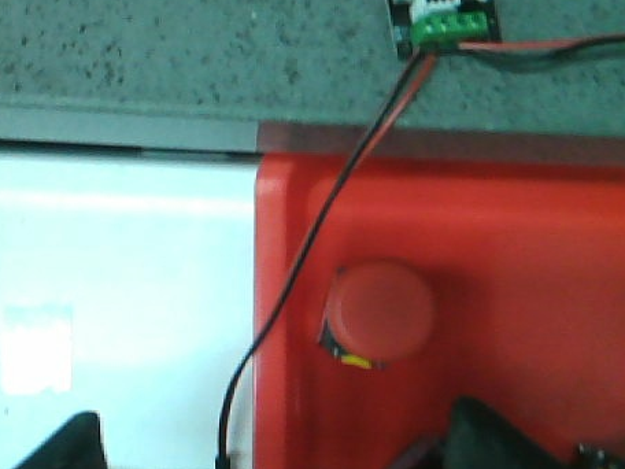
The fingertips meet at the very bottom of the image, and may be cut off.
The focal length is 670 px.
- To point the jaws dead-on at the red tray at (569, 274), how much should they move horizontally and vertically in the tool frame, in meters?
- 0.130 m right; 0.037 m down.
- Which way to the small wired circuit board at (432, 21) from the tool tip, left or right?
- Right.
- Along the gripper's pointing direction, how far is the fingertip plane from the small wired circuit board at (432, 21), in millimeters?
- 127 mm.
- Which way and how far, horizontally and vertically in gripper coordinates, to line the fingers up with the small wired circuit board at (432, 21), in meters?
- 0.046 m right; 0.070 m up.
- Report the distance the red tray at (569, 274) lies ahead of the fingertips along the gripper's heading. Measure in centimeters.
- 18.9 cm.
